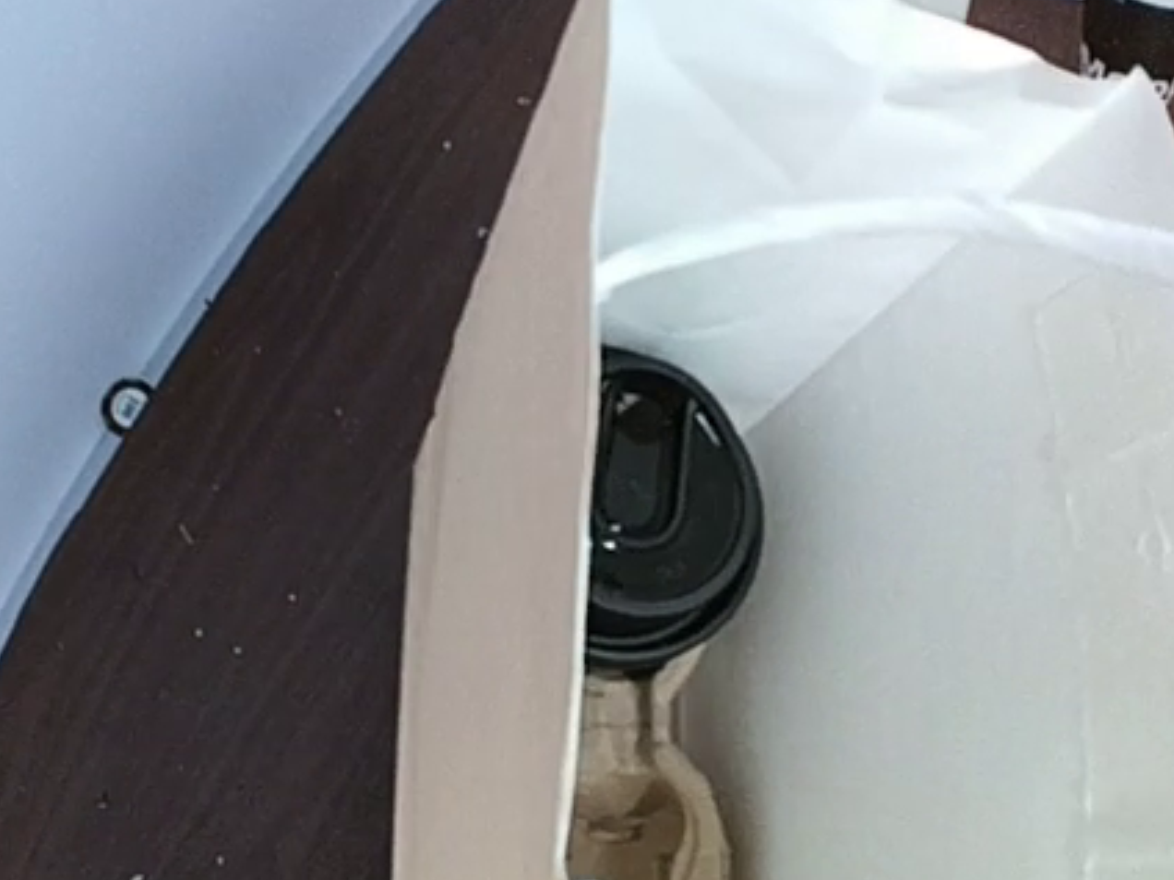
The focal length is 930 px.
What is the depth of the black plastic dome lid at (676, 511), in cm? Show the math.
True span ≈ 7.6 cm
Endpoints: (672, 655), (680, 373)
Span in the image = √((680 − 672)² + (655 − 373)²) = 282 px
Distance = focal length × true span / span in the image = 930 × 7.6 / 282 = 25.1 cm
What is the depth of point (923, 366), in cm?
23.1
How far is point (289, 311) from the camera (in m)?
0.555
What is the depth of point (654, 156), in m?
0.187
